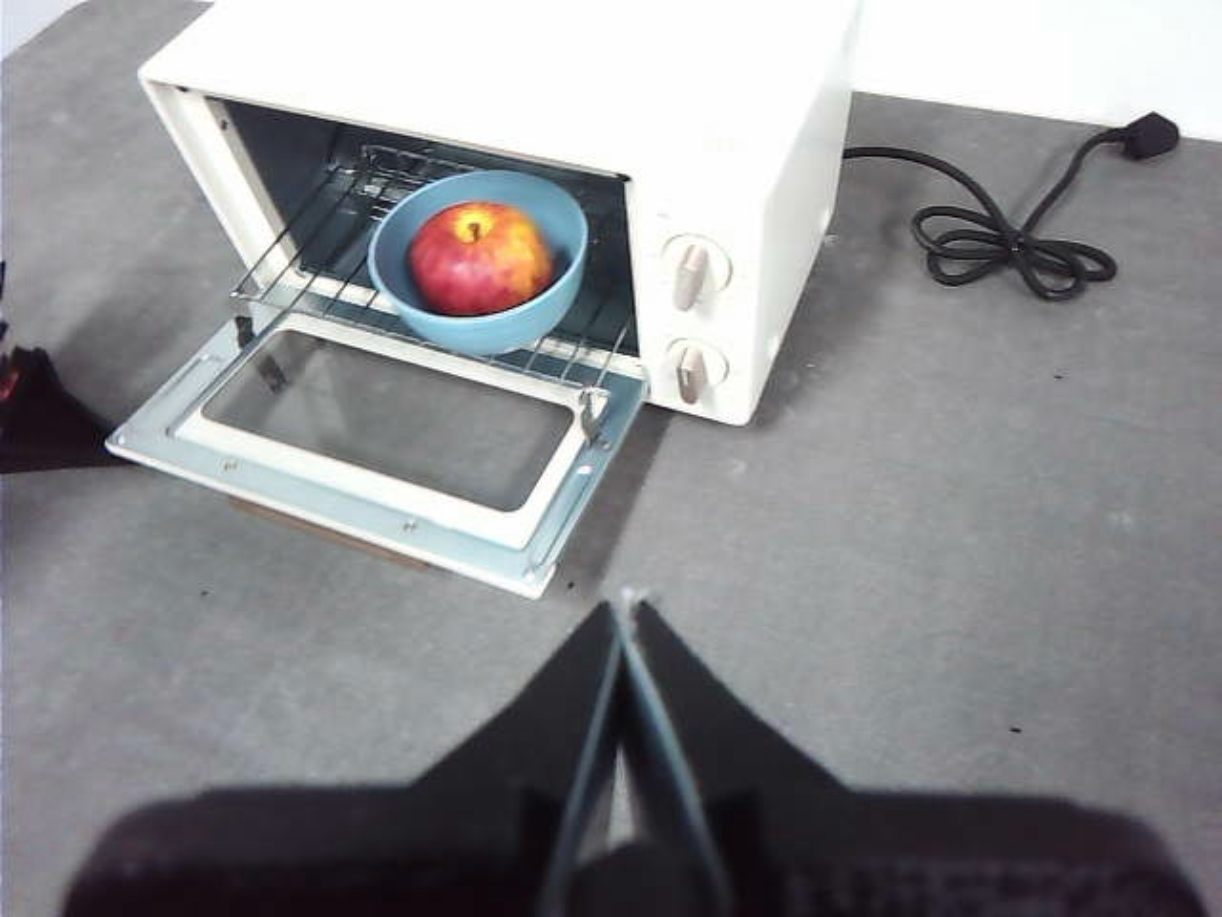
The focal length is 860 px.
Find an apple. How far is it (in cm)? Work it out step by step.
Pixel: (478, 256)
Edge pixels: (419, 288), (537, 229)
Span in pixels = √((537 - 419)² + (288 - 229)²) = 132 px
Physical span ≈ 7.0 cm
Distance from the camera = focal length · physical span / span in pixels = 860 · 7.0 / 132 = 45.6 cm
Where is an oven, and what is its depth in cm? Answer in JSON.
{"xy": [680, 295], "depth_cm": 42.7}
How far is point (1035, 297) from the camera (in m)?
0.614
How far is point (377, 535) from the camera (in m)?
0.463
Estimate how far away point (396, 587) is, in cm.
51.2
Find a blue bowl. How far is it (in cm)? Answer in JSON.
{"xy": [499, 333], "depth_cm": 44.2}
